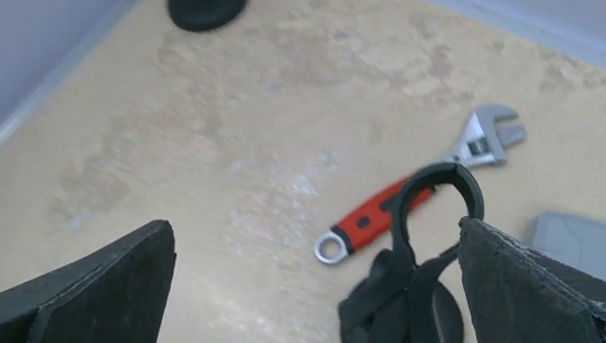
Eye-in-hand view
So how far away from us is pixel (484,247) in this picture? 132 millimeters
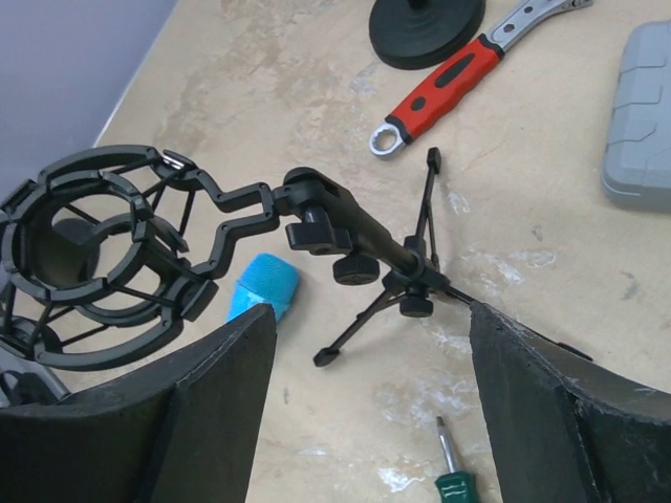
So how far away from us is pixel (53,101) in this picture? 626 millimeters
